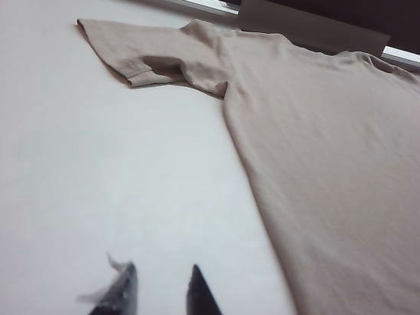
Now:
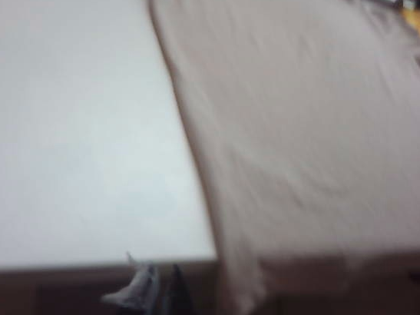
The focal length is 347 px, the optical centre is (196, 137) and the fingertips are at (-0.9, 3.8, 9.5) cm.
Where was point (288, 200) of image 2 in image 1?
[376, 300]
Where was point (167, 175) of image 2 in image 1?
[253, 273]
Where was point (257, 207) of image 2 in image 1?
[345, 308]
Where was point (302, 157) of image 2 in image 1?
[385, 253]
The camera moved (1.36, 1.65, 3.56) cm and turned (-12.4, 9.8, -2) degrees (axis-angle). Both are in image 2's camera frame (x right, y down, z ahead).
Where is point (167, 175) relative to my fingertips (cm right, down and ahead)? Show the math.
Same point in image 1: (253, 273)
Lens distortion: small
Corrected for the turn = (253, 273) rotated by (12.4, -9.8, 2) degrees = (188, 192)
Parallax in x = 188 - 167 = 21 px
Pixels from centre = 188 - 196 = -8 px
Depth = (focal length × move right - pixels from centre × move ahead) / parallax = (347 × 1.36 - (-8) × 3.56) / 21 = (471.92 - (-28.48)) / 21 = 500.4 / 21 = 23.8 cm
Right of the camera = (x - centre x) × depth / focal length = (167 - 196) × 23.8 / 347 = -2.0 cm
Down from the camera = (y - centre y) × depth / focal length = (175 - 137) × 23.8 / 347 = 2.6 cm
From the fingertips = (right, down, depth) - fingertips = (-2.0, 2.6, 23.8) - (-0.9, 3.8, 9.5) = (-1.1, -1.2, 14.3) cm
Between the fingers? no
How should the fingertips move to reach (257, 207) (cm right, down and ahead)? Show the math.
Same point in image 1: (345, 308)
Lens distortion: small, but the point shifts too little to triangulate reliably
Depth by eye ≈ 24.6 cm
Right of the camera = (x - centre x) × depth / focal length = (257 - 196) × 24.6 / 347 = 4.3 cm
Down from the camera = (y - centre y) × depth / focal length = (207 - 137) × 24.6 / 347 = 5.0 cm
From the fingertips = (right, down, depth) - fingertips = (4.3, 5.0, 24.6) - (-0.9, 3.8, 9.5) = (5.2, 1.2, 15.1) cm
Between the fingers? no
